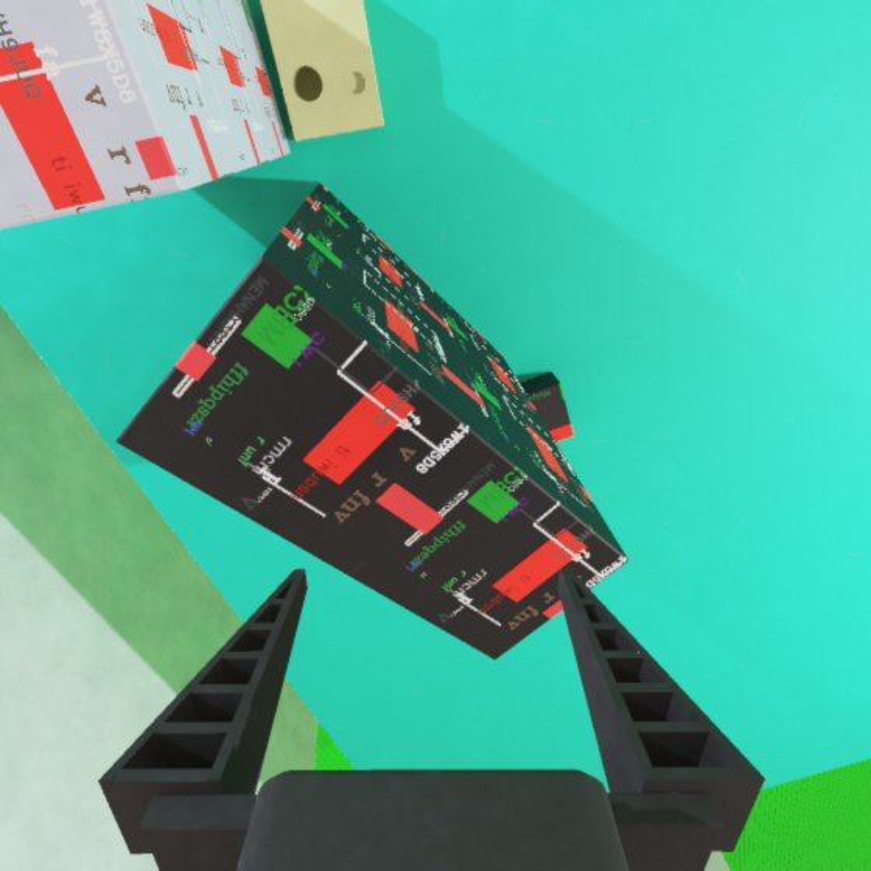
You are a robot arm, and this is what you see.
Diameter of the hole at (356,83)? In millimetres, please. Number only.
11
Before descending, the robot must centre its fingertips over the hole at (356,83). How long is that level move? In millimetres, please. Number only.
143
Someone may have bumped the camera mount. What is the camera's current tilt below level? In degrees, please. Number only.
59
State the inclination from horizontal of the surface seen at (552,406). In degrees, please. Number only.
0
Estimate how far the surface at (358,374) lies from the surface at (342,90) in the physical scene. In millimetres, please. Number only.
225
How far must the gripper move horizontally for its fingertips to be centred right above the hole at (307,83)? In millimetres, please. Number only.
148
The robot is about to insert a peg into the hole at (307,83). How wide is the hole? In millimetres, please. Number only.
17
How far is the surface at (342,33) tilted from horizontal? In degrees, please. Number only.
0
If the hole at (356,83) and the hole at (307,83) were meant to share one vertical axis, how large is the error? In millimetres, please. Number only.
27
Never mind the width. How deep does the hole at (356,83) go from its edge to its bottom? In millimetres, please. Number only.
3
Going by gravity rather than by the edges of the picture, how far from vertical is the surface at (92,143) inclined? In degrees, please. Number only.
90
